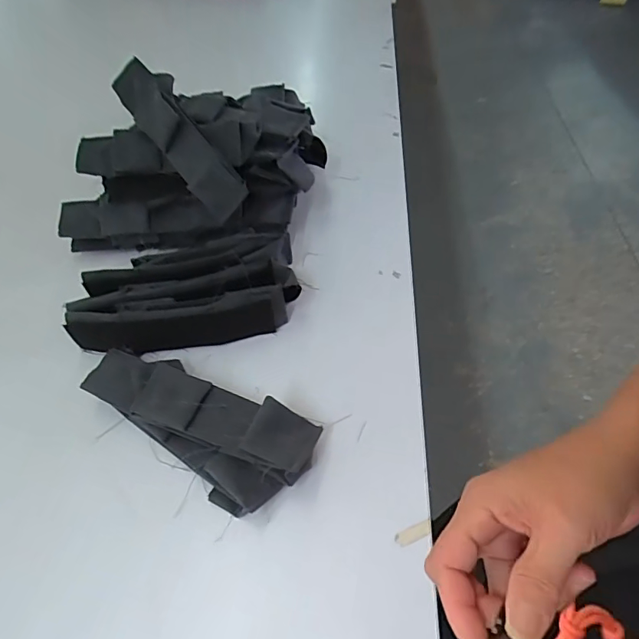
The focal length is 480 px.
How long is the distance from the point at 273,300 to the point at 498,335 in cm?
108.9

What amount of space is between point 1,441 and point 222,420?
199mm

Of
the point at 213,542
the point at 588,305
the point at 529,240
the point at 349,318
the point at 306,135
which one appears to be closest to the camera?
the point at 213,542

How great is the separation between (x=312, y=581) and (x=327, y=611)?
0.020 m

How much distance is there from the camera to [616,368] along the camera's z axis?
4.198 feet

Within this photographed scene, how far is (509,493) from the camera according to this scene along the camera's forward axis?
0.741 ft

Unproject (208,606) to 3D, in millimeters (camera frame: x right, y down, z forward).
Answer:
(-73, 188, 317)

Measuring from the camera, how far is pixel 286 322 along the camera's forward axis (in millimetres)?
463

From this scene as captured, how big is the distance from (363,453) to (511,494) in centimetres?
16.2

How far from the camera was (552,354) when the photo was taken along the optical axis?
4.340 ft

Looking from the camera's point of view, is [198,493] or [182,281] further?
[182,281]

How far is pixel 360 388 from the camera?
0.412m

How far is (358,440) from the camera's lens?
0.383 metres

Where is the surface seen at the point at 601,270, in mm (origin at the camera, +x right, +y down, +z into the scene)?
(871, -150, 1495)

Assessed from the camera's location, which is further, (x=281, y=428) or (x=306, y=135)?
(x=306, y=135)

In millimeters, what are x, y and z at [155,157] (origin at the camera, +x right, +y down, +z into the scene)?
(-181, -178, 532)

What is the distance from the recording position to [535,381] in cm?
127.5

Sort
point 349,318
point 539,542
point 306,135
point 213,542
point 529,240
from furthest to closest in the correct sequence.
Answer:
point 529,240 > point 306,135 > point 349,318 > point 213,542 > point 539,542

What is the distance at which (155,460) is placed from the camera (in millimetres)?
379

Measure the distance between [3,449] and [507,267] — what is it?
1409 mm

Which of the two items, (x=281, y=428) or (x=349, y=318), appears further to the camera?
(x=349, y=318)

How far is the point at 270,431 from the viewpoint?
0.358 metres

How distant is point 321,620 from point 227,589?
0.065 metres
